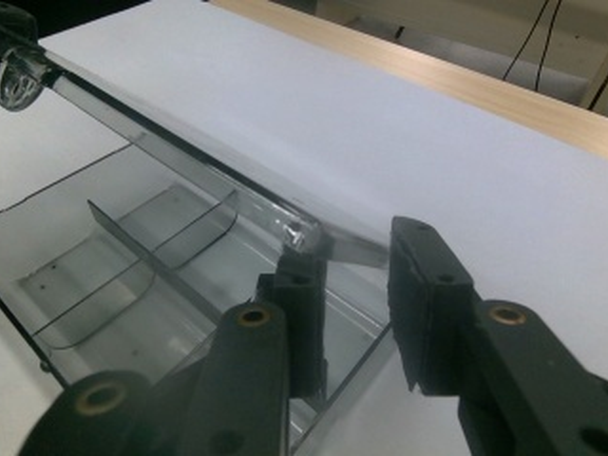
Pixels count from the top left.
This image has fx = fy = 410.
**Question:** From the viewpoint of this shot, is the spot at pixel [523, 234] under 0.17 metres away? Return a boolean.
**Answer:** false

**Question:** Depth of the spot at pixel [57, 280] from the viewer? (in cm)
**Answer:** 23.2 centimetres

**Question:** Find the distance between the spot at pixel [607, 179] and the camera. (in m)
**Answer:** 0.281 metres

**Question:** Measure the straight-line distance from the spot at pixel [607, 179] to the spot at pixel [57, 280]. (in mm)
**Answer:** 359 millimetres

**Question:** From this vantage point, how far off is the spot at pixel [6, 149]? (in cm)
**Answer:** 31.1 centimetres

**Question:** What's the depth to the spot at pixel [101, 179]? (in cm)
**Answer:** 23.7 centimetres

